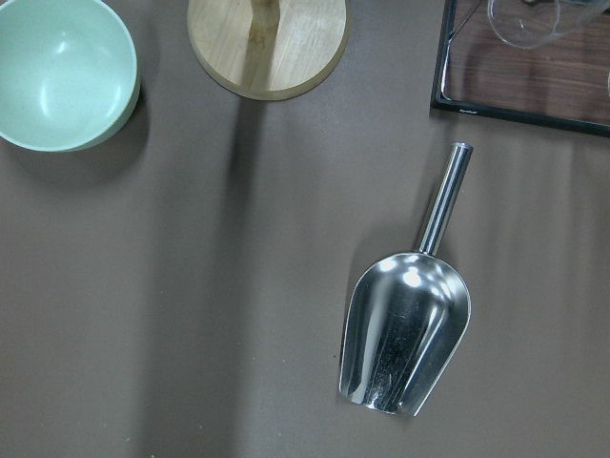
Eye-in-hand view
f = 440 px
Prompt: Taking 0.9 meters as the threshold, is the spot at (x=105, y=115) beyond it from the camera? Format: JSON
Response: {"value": false}

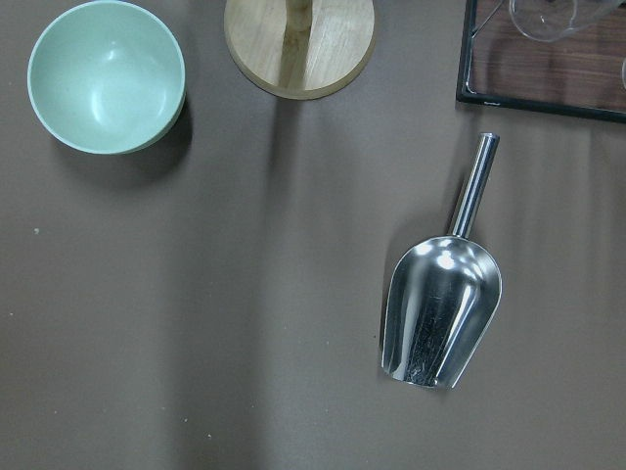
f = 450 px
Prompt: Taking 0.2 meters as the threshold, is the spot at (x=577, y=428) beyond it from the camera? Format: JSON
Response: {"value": true}

